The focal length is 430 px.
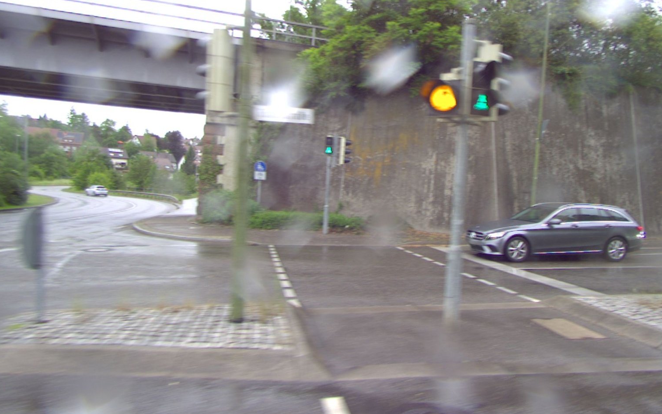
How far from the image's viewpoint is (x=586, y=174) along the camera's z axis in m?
15.7

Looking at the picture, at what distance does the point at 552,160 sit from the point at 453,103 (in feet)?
42.4

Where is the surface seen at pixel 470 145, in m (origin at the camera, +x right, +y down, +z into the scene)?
(4.99, -2.11, 15.28)

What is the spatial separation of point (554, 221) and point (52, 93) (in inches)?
1023

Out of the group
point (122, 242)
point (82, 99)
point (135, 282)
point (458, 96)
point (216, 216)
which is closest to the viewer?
point (458, 96)

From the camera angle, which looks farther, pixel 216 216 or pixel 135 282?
pixel 216 216

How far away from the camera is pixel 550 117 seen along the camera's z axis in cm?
1573

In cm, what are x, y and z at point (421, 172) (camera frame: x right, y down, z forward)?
(335, -122, 1580)

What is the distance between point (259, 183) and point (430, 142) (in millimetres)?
6620

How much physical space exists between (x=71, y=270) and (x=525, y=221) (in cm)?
1023

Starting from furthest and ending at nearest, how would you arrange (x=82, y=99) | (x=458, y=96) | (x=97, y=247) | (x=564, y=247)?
(x=82, y=99) > (x=97, y=247) > (x=564, y=247) > (x=458, y=96)

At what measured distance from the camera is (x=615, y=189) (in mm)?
15872

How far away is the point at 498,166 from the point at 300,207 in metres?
7.76

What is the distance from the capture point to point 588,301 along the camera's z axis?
5.75 metres

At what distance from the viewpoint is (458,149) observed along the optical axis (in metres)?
4.70

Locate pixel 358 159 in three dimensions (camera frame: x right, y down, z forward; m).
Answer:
(1.08, -1.79, 16.72)

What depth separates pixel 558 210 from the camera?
37.2 ft

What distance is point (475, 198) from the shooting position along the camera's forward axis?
591 inches

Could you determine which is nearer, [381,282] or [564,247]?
[381,282]

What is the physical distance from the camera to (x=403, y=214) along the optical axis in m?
15.8

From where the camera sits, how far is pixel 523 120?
1546 centimetres

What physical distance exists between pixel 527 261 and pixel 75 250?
1109 centimetres

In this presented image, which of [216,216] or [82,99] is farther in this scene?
[82,99]
